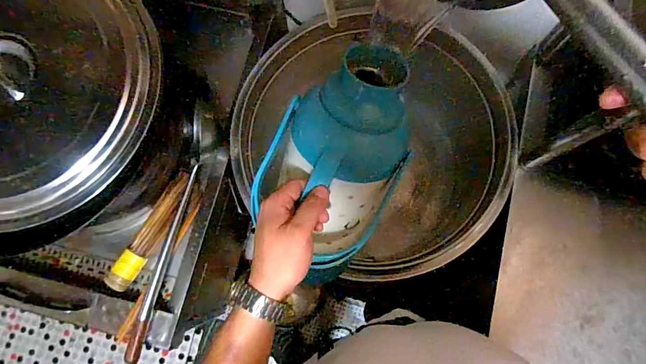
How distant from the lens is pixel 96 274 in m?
0.85

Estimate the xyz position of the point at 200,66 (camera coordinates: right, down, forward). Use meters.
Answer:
(-0.282, -0.266, 0.896)

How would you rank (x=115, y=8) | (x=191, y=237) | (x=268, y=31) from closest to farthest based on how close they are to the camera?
(x=115, y=8) → (x=191, y=237) → (x=268, y=31)

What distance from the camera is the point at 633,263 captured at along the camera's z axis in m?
0.77

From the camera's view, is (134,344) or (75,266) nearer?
(134,344)

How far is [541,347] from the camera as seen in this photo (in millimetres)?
740

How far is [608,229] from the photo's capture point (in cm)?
77.5

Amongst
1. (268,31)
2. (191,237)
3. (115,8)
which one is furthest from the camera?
(268,31)

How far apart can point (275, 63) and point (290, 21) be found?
22.5cm

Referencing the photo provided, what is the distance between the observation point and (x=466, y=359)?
365mm

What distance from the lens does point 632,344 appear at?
2.394ft

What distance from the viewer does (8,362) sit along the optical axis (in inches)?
64.82

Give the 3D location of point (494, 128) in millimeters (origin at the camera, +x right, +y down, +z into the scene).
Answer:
(331, -104, 751)

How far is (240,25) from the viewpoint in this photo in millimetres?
912

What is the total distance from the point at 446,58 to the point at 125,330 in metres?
0.82

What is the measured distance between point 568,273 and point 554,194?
15.6 cm

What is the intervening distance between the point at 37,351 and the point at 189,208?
1.42 metres

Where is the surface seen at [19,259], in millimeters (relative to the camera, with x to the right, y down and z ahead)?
(-607, 154, 777)

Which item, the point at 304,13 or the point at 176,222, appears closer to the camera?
the point at 176,222

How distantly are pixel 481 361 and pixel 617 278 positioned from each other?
0.58 meters

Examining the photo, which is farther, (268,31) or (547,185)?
(268,31)

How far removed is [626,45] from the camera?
28.5 centimetres

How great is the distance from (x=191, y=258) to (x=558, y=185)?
76.4 centimetres
